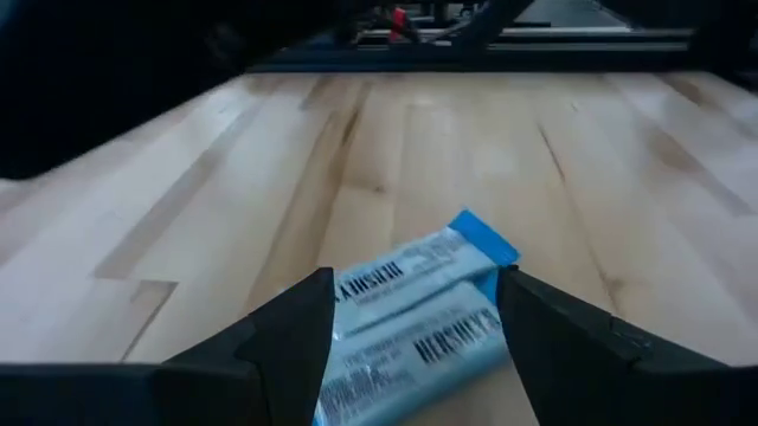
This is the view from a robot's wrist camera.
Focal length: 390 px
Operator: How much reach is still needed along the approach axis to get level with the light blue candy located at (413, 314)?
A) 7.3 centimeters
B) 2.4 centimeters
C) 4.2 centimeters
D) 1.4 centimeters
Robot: B)
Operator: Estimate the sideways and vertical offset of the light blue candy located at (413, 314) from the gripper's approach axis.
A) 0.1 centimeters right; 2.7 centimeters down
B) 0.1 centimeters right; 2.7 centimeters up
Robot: A)
